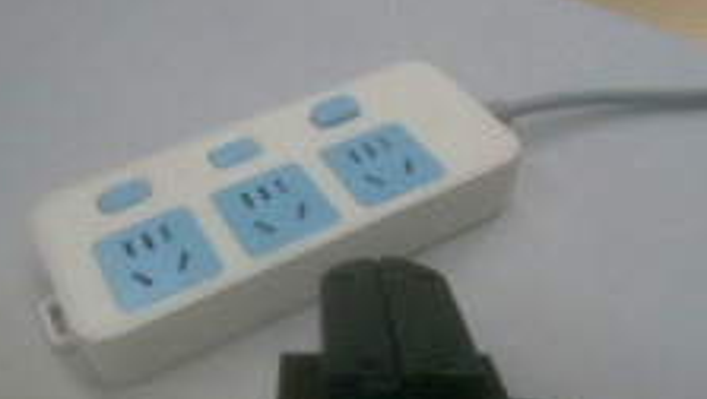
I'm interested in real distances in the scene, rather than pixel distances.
Between point 562,378 and point 543,264, the distance is five centimetres.
Between point 581,280 and point 239,353, the distance is twelve centimetres.
Between point 248,99 and point 160,210, the distance is ten centimetres.
The distance between the camera and point 248,99 comes out to thirty-one centimetres.
